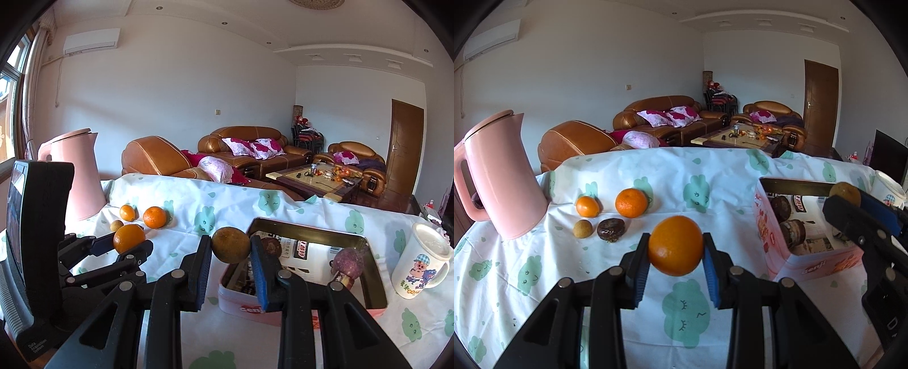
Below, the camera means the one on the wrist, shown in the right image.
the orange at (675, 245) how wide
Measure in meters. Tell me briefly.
I'd put it at 0.034 m.
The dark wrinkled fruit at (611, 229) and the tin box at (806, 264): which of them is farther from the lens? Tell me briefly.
The dark wrinkled fruit is further away.
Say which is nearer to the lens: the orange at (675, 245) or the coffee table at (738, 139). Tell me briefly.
Looks like the orange.
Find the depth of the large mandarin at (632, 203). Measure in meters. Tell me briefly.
About 0.241 m.
